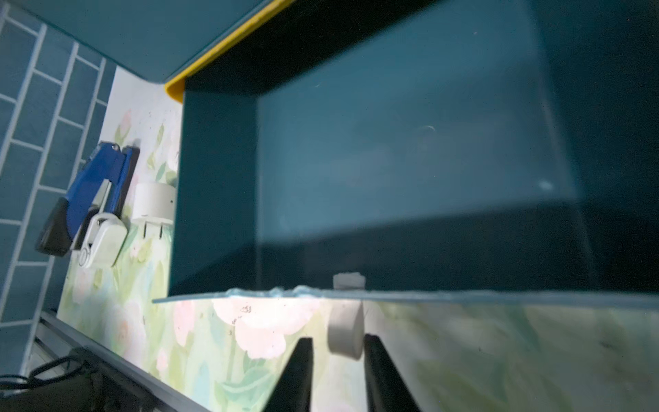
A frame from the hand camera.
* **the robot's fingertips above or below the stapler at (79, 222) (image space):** Below.
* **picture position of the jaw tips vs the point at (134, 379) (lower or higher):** Higher.
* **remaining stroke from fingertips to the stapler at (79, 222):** 7 inches.
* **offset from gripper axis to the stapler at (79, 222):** Left: 13 inches, then down: 2 inches.
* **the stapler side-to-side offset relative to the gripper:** Left: 13 inches.
